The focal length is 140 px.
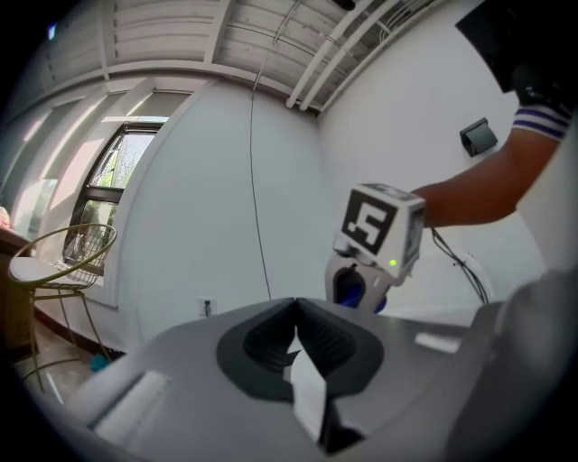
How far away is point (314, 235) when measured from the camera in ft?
3.23

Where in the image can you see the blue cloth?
[360,291]

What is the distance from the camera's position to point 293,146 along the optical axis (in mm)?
1186

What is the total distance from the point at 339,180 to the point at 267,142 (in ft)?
2.35

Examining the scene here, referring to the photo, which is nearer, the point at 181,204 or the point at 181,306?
the point at 181,306

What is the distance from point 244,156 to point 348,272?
3.394 feet

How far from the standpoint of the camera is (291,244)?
2.881 ft

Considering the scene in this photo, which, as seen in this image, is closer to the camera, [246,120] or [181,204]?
[181,204]

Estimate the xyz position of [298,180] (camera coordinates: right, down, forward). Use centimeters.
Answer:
(7.0, -40.9, 107.8)

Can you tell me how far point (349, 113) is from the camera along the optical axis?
111.5 cm

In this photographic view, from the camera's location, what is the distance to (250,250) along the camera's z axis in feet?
2.47

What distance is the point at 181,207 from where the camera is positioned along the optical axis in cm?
64.0

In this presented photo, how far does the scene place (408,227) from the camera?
0.09 m

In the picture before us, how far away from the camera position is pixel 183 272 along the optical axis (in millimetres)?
571

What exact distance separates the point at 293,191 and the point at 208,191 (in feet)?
1.94

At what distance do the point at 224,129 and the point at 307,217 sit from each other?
0.98 metres

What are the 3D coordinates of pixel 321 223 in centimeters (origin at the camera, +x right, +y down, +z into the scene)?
(24.4, -5.7, 105.1)

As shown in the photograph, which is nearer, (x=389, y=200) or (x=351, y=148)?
(x=389, y=200)
